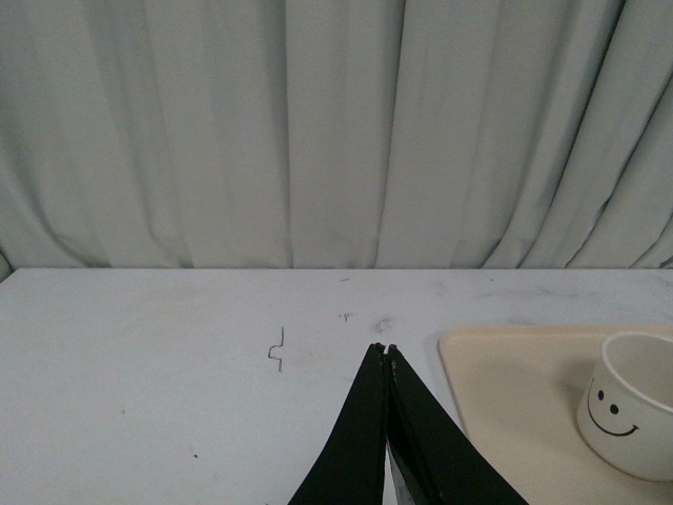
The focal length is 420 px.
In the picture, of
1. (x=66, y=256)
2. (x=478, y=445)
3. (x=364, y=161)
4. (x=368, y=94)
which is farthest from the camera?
(x=66, y=256)

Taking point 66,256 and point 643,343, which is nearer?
point 643,343

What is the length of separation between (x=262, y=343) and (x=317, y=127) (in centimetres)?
25.4

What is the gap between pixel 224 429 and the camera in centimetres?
37.8

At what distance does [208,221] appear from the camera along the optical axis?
0.554 meters

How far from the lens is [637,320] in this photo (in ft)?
1.743

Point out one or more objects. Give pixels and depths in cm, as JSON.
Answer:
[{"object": "plate", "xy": [505, 389], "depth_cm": 42.3}, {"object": "mug", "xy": [630, 419], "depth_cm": 32.0}]

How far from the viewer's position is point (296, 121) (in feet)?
1.552

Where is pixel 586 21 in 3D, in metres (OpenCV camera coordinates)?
(0.256, -0.243, 0.426)

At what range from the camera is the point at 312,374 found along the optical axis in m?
0.441

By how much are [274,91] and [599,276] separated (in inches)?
21.01

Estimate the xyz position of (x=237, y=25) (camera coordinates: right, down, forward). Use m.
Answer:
(-0.101, -0.236, 0.423)

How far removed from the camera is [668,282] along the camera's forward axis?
0.613m

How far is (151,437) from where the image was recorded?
1.212 ft

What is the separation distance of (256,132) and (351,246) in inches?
8.01

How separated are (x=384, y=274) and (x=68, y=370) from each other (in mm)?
405

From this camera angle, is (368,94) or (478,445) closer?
(478,445)

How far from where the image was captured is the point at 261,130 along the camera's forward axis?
486 millimetres
